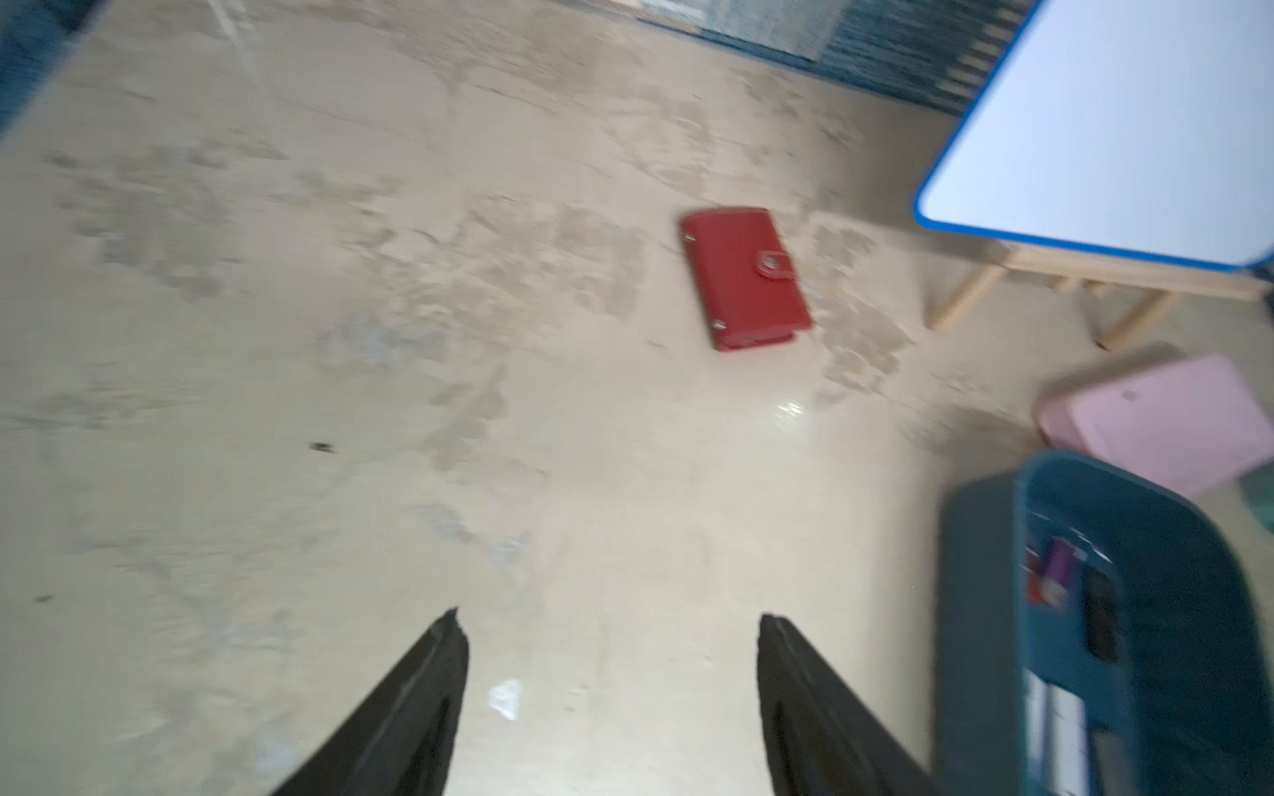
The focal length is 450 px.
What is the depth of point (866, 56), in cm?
45.5
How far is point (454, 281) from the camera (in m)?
0.312
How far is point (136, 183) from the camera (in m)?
0.292
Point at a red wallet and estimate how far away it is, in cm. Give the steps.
Location: (745, 274)
Opposite edges: (726, 208), (766, 344)
Apparent span = sqrt((766 - 726)^2 + (344 - 208)^2) = 142 px
Real span ≈ 10.9 cm
Depth = focal length * real span / apparent span = 450 * 10.9 / 142 = 34.5 cm
